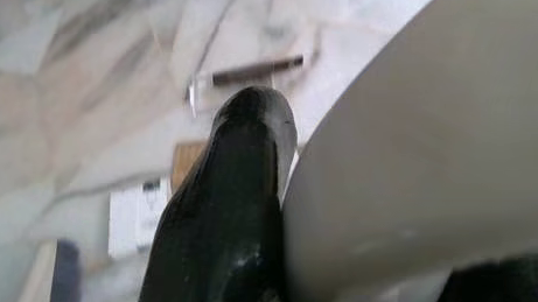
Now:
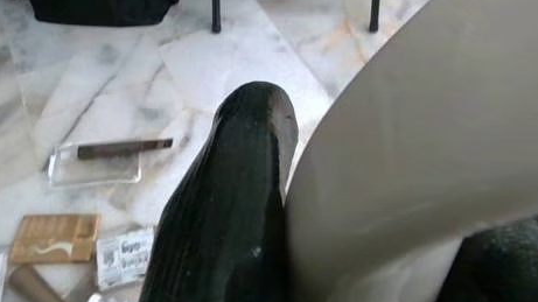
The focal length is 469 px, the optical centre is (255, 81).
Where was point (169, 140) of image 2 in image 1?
[299, 58]
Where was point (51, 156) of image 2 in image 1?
[190, 86]
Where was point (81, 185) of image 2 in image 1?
hidden
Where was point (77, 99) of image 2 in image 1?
[203, 27]
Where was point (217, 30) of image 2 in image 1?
out of view
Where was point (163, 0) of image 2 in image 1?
out of view
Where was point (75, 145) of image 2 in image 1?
[209, 73]
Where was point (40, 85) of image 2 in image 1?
[166, 18]
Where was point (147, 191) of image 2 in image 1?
hidden
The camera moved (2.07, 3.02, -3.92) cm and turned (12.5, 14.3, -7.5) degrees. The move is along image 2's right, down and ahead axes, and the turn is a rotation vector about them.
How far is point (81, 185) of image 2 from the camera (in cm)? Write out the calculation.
Same point in image 1: hidden, so can't triangulate
Depth ~ 84.3 cm
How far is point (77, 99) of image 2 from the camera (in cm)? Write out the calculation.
Same point in image 1: (203, 27)
Lens distortion: small
Corrected for the turn = (203, 27) rotated by (-12.5, -14.3, 7.5) degrees = (80, 115)
Shift in y = 115 - 99 = 16 px
Pixels from centre = 115 - 81 = 34 px
Depth = (focal length * move down - pixels from centre * move ahead) / shift = (469 * 3.02 - 34 * (-3.92)) / 16 = (1416.38 - (-133.28)) / 16 = 1549.66 / 16 = 96.9 cm
